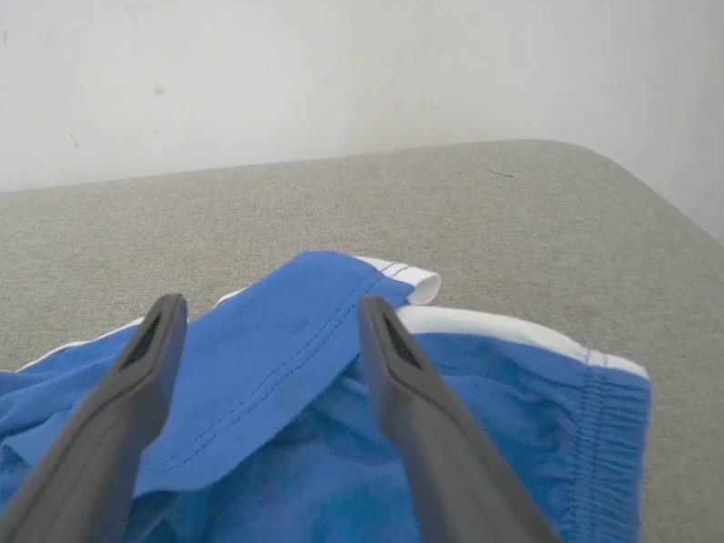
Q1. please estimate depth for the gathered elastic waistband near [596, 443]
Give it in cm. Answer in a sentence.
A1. The depth of the gathered elastic waistband near [596, 443] is 15.1 centimeters.

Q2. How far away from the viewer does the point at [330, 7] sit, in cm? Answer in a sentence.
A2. The point at [330, 7] has a depth from the camera of 45.8 centimeters.

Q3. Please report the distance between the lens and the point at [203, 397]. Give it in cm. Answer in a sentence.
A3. The point at [203, 397] has a depth from the camera of 15.6 centimeters.

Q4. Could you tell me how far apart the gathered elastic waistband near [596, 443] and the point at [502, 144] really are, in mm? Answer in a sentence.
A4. The vector from the gathered elastic waistband near [596, 443] to the point at [502, 144] has a length of 379 millimeters.

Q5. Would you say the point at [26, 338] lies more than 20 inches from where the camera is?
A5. no

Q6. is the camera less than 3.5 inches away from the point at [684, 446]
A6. no

